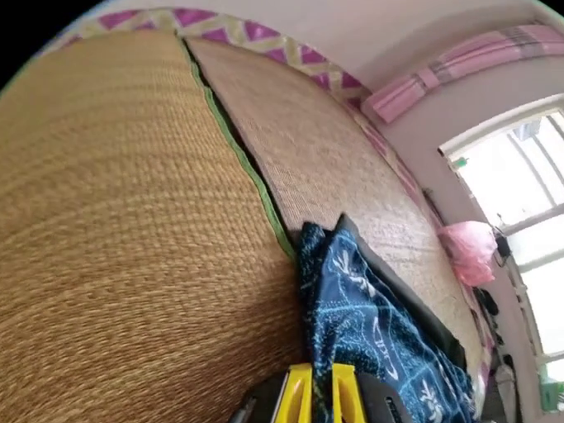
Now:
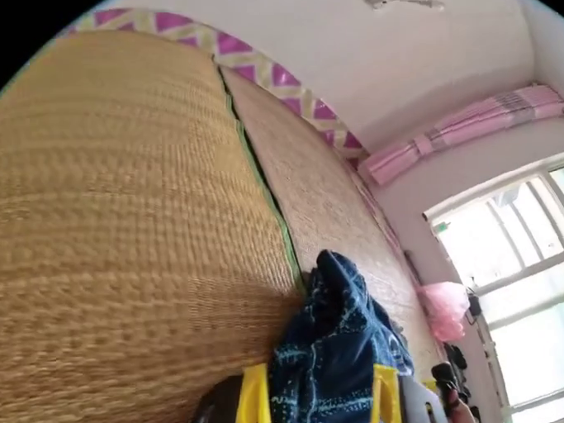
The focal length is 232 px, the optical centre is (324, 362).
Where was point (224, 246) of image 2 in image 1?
[207, 223]
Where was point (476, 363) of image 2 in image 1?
[507, 309]
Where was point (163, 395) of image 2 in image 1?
[164, 372]
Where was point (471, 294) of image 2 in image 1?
[499, 234]
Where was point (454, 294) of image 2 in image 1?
[479, 235]
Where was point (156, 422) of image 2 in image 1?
[161, 395]
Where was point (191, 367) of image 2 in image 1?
[187, 343]
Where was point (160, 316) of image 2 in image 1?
[153, 304]
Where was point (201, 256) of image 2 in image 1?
[184, 239]
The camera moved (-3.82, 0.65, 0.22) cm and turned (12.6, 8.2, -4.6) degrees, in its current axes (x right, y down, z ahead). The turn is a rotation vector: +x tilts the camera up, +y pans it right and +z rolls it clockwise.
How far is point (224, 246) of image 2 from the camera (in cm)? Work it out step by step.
Same point in image 1: (207, 223)
Lens distortion: too large to triangulate
Depth by eye ≈ 19.7 cm
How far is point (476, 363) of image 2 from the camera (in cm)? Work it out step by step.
Same point in image 1: (507, 309)
Lens distortion: too large to triangulate
Depth by eye ≈ 157.6 cm
